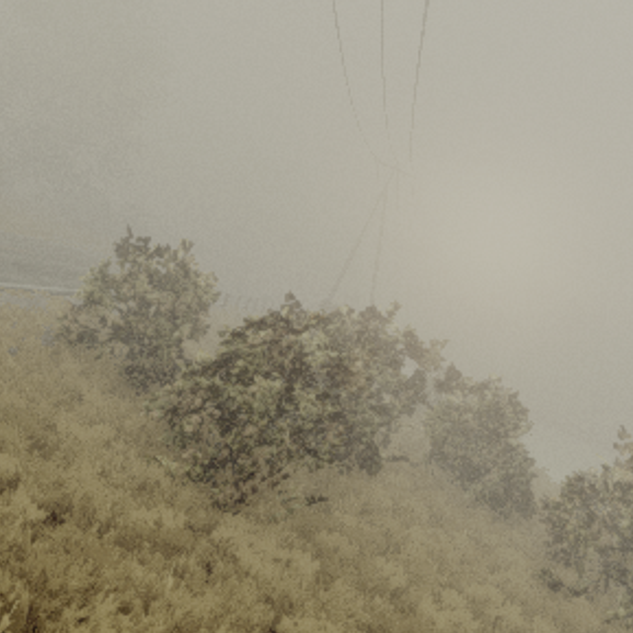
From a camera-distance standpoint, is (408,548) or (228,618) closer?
(228,618)

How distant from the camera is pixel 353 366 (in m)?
10.6

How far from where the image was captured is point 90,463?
9632 millimetres

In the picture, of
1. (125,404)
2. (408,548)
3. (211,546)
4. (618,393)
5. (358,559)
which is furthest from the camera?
(618,393)

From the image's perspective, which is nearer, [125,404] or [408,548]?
[408,548]

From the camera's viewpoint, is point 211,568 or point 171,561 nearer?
point 171,561

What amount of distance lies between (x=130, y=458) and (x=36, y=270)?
14.6 metres

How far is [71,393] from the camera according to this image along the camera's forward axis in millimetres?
12799

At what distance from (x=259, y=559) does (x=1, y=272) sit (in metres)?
14.9

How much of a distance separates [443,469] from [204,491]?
962cm

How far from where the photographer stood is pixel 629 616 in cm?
1281

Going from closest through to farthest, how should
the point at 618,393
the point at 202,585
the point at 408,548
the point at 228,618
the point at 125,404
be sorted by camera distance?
the point at 228,618 < the point at 202,585 < the point at 408,548 < the point at 125,404 < the point at 618,393

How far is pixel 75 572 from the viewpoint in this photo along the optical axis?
660 cm

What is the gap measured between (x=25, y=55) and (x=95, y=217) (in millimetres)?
12504

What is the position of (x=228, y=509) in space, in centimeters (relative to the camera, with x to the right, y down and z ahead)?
(-120, 262, 1012)

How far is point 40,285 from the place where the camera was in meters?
21.2

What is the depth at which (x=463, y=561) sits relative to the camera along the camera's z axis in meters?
12.9

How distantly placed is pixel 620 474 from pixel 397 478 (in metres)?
4.58

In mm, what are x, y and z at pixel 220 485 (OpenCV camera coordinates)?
(-1348, 2335, 10300)

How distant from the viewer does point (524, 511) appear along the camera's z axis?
1680 cm
